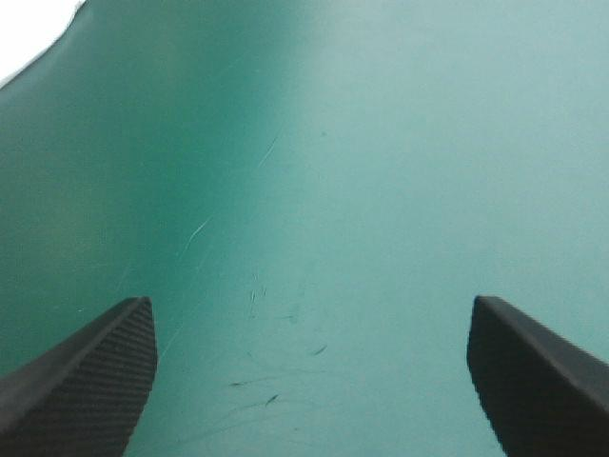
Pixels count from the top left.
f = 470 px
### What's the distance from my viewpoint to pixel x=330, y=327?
251 mm

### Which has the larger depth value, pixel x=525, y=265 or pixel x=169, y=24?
pixel x=169, y=24

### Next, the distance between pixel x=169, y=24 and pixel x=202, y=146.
156 mm

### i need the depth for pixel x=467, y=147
333 mm

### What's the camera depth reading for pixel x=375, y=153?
327 mm

